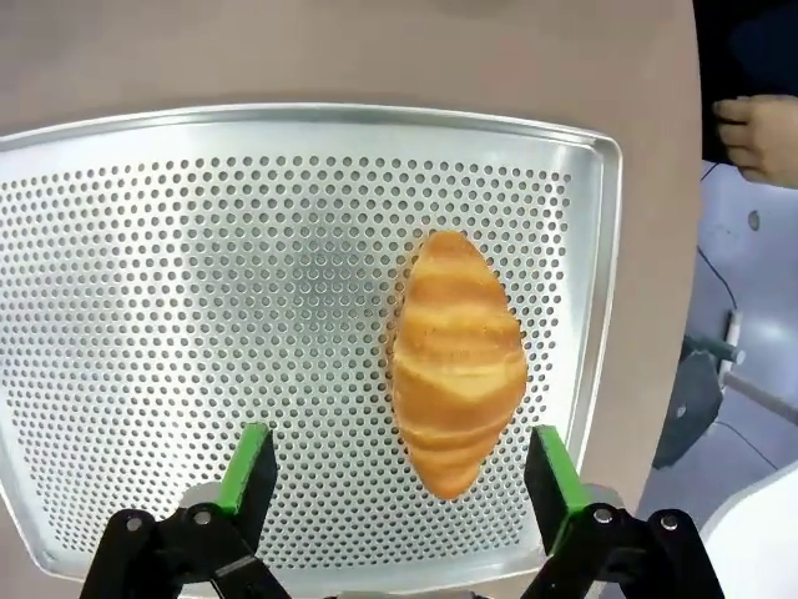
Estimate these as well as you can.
camera-to-bread at (455, 357) distance (mm)	198
the bread at (455, 357) width (mm)	66
